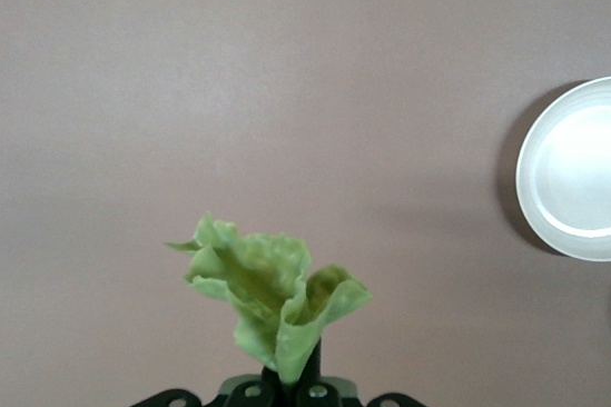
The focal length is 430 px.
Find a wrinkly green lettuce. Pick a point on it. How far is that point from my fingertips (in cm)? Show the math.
Where the fingertips would meet: pixel (295, 371), depth ~ 16.4 cm
Wrinkly green lettuce: pixel (256, 273), depth ~ 14.5 cm
Ahead = object depth - fingertip depth = 14.5 - 16.4 = -1.9 cm
Right of the fingertips ~ -1.2 cm
Down from the fingertips ~ -4.0 cm
Straight-line distance = sqrt(ahead**2 + right**2 + down**2) = sqrt((-1.9)**2 + (-1.2)**2 + (-4.0)**2) = 4.6 cm
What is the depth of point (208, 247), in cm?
14.6
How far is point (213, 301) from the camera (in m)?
0.529
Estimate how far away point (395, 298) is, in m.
0.516
